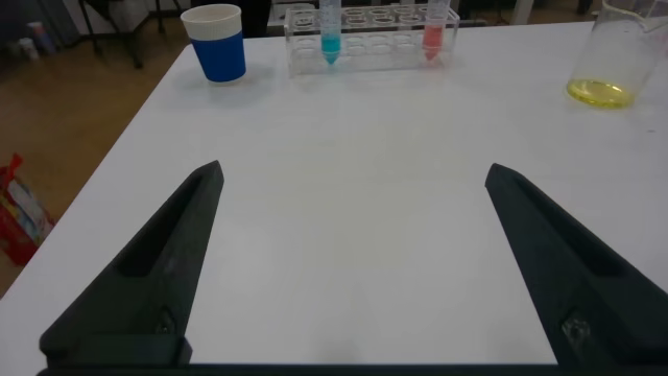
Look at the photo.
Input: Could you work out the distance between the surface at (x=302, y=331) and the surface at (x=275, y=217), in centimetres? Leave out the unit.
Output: 10.6
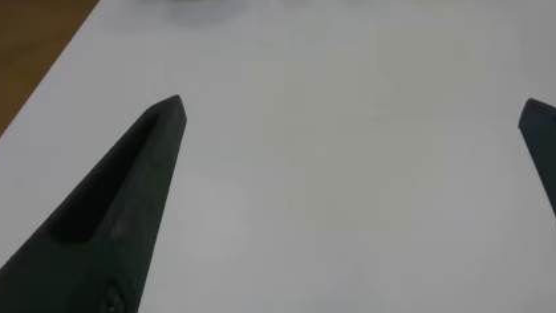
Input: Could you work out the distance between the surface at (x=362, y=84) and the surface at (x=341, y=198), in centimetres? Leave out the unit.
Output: 12.1
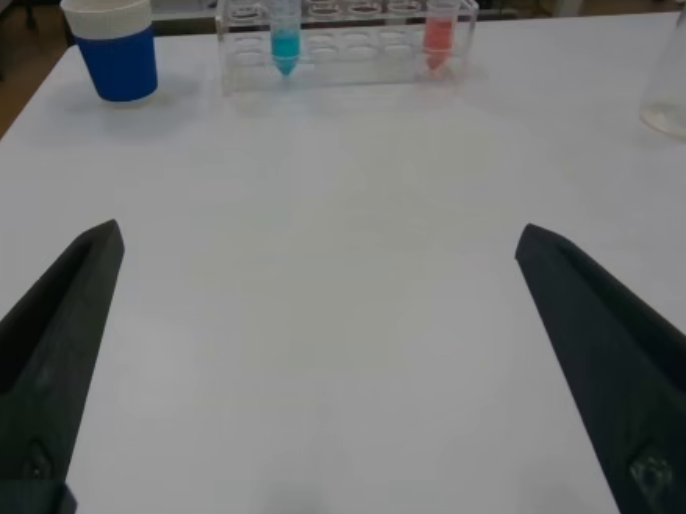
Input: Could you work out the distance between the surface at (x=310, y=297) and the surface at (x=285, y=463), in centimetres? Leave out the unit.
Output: 10.2
